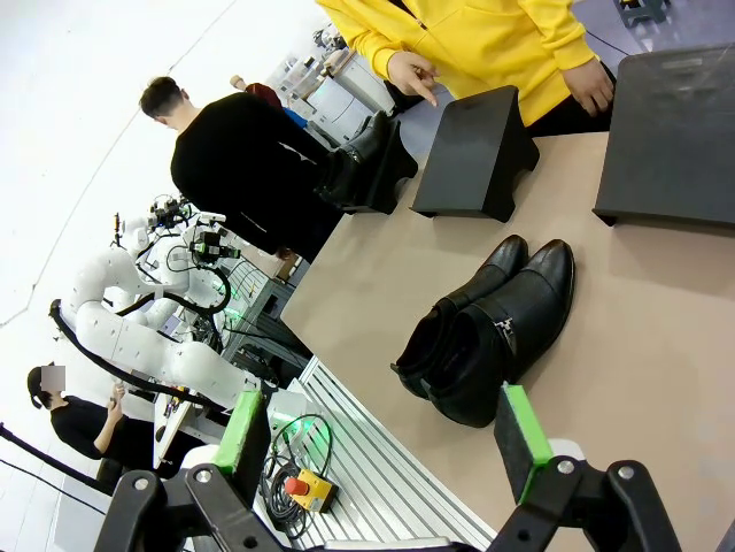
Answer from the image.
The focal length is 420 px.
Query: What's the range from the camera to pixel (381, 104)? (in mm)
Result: I'd estimate 4069 mm.
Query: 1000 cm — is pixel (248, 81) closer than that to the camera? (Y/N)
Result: Y.
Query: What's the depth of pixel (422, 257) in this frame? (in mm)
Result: Approximately 818 mm.
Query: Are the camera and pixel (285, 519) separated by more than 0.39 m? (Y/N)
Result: Y.
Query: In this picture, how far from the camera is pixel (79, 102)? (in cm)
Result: Its depth is about 332.5 cm.
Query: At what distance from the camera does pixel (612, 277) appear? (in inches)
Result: It's roughly 18.0 in from the lens.
